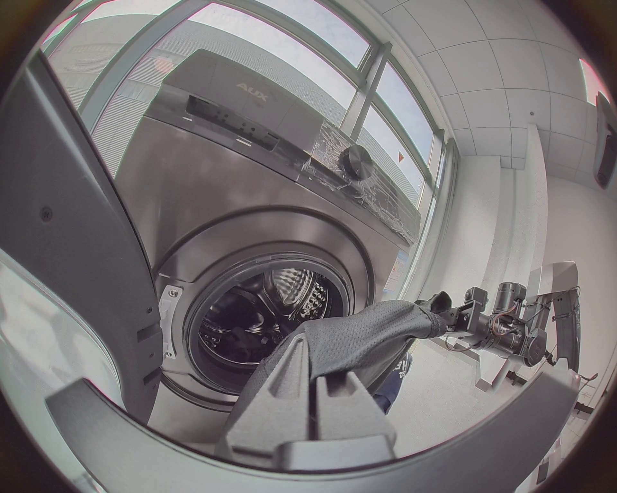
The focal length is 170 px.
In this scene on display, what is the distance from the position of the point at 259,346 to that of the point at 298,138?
47.1cm

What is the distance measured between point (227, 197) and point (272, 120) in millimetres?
109

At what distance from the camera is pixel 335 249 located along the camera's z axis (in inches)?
11.45

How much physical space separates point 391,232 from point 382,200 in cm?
8.4

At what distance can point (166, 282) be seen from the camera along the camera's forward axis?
0.17 m

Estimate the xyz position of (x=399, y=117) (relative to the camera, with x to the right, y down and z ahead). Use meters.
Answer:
(0.924, -1.309, 1.299)

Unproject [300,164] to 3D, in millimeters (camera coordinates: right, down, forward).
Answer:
(-10, -109, 210)

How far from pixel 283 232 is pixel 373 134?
1464 millimetres

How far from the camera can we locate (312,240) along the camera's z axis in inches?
10.38

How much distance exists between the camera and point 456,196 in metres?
1.84

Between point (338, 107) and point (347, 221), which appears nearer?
point (347, 221)

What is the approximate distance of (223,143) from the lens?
0.16 metres

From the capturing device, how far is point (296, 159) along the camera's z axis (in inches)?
8.06

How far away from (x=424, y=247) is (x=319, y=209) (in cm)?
218.5

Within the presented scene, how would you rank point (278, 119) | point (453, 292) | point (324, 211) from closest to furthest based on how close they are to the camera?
point (278, 119) < point (324, 211) < point (453, 292)

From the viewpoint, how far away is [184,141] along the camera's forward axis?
0.14 metres

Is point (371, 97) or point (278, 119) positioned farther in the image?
point (371, 97)

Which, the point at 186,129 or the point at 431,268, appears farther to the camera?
the point at 431,268

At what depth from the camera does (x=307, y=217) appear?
246mm

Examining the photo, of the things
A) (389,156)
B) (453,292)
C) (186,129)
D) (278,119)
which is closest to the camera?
(186,129)

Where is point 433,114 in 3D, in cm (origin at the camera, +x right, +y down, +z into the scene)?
(166.1, -175.1, 151.2)

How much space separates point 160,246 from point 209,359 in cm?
24.8

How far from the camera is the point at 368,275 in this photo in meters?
0.35
